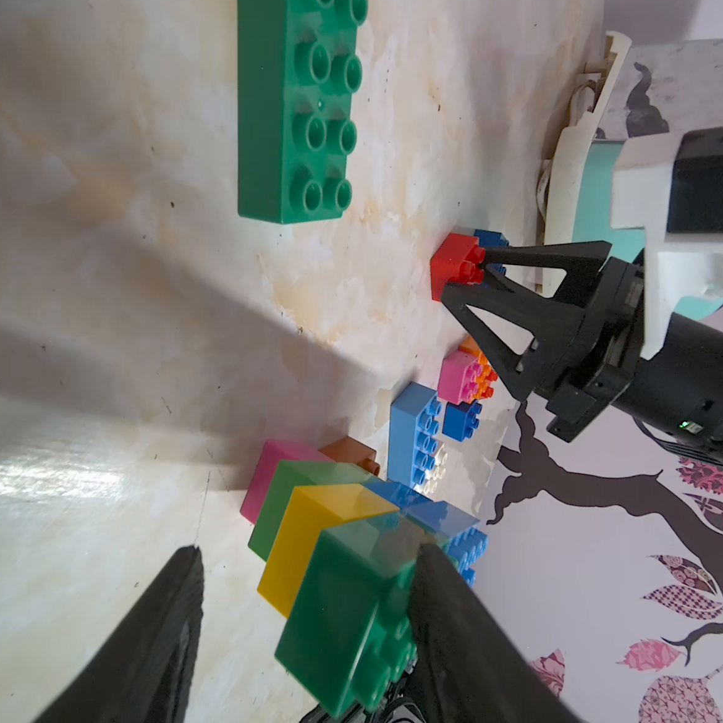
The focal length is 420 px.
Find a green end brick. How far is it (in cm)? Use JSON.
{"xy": [300, 72], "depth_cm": 10.9}
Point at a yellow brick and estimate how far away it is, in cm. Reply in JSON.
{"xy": [321, 508], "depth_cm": 12.1}
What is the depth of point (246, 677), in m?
0.213
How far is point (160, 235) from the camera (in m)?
0.110
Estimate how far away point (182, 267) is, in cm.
11.8
